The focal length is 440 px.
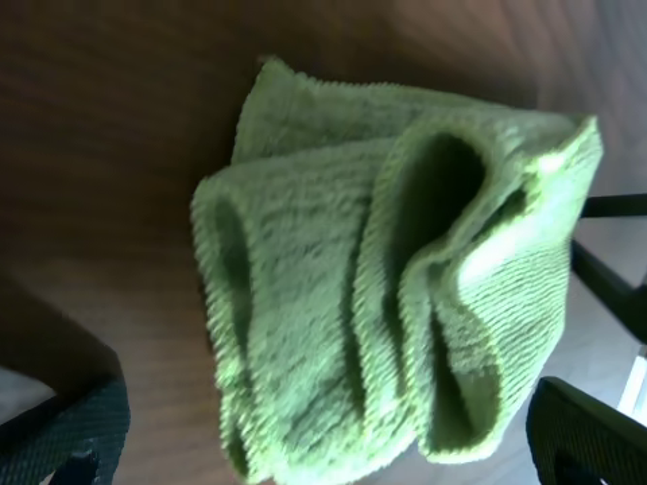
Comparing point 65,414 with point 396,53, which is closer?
point 65,414

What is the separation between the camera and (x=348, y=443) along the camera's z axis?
110 mm

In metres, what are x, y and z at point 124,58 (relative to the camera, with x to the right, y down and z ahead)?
(-0.038, -0.035, 0.083)

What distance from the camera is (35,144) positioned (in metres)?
0.077

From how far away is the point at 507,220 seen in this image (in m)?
0.103

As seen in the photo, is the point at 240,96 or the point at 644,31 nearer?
the point at 240,96

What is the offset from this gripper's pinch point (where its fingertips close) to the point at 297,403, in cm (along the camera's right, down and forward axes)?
(-0.5, 0.4, 0.6)

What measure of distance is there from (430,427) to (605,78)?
264 millimetres

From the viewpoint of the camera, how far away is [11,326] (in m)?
0.082

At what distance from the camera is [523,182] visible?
0.101 metres

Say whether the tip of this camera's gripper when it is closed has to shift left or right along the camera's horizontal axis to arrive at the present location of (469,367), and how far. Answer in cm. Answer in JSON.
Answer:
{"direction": "right", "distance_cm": 3.8}

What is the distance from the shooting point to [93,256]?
89 millimetres

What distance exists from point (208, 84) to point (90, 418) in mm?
72

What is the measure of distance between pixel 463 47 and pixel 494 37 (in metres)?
0.023

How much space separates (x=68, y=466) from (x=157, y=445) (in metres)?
0.033

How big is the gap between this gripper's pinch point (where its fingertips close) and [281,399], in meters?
0.010

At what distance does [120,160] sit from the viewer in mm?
88

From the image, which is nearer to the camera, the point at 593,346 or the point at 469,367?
the point at 469,367

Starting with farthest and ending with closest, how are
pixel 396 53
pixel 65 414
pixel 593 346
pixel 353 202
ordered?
pixel 593 346 > pixel 396 53 > pixel 353 202 > pixel 65 414

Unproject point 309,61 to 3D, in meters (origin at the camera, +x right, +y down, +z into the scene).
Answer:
(-0.004, -0.047, 0.113)

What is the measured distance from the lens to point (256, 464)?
10.1 centimetres

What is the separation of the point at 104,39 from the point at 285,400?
0.269 ft

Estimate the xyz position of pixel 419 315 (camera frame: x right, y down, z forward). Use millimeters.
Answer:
(24, 18, 107)

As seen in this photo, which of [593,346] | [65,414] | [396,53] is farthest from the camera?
[593,346]

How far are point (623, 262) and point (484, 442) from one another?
17.61 inches

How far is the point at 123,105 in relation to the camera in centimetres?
8.5

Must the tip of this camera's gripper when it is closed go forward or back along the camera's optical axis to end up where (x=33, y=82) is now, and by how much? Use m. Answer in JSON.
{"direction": "back", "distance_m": 0.021}
